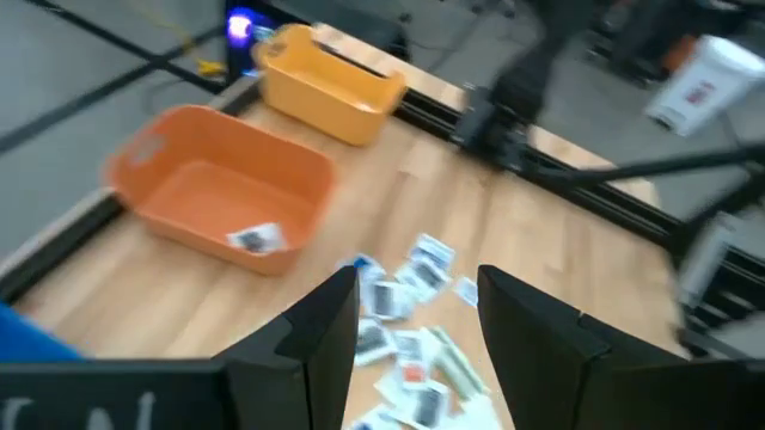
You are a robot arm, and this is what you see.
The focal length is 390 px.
Q: Is it the blue bin near 28,344 or the orange bin near 210,178 that is farther from the gripper's fingertips?
A: orange bin
Q: Against the blue bin near 28,344, is the thin white packet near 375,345 positioned right or left in this shot?
A: right
Q: To be placed on the thin white packet, does the orange bin near 210,178 have to go down or up in the frame?
A: down
